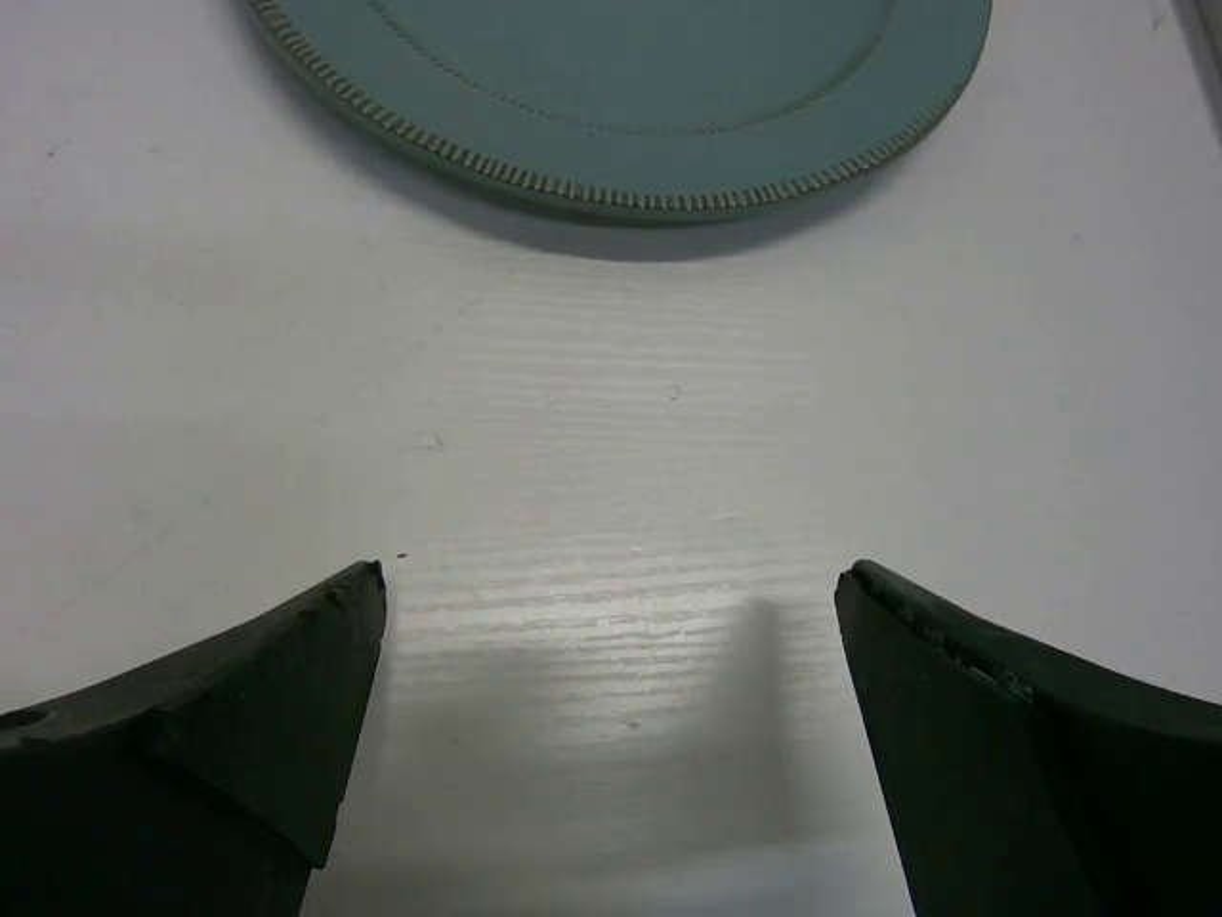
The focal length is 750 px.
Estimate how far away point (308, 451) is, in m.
0.166
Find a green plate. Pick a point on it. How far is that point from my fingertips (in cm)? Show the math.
Where the fingertips would meet: pixel (610, 581), depth ≈ 14.9 cm
Green plate: pixel (621, 109), depth ≈ 20.2 cm
Forward = object depth - fingertip depth = 20.2 - 14.9 = 5.3 cm
Right of the fingertips ≈ 0.2 cm
Down from the fingertips ≈ -11.9 cm
Total distance = √(forward² + right² + down²) = √(5.3² + 0.2² + (-11.9)²) = 13.0 cm
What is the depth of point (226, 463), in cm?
16.3
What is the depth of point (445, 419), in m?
0.174
